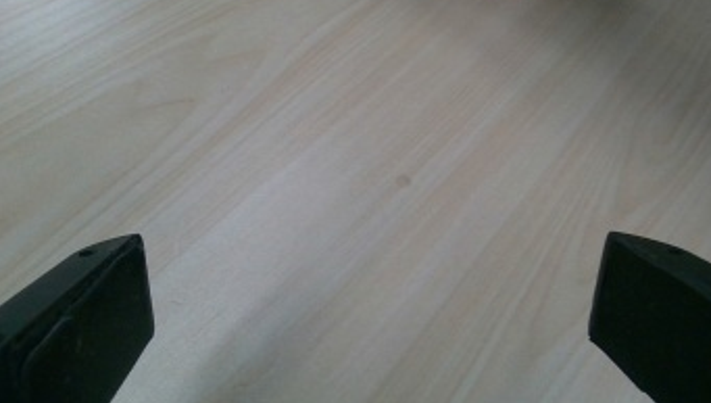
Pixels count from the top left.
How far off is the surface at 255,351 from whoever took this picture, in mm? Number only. 147
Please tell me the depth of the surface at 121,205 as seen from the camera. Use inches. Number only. 6.3
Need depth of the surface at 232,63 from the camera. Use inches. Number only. 7.8
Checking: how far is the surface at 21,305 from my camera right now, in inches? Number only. 2.4
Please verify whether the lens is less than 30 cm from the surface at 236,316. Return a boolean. true
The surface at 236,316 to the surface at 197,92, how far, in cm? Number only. 9.5
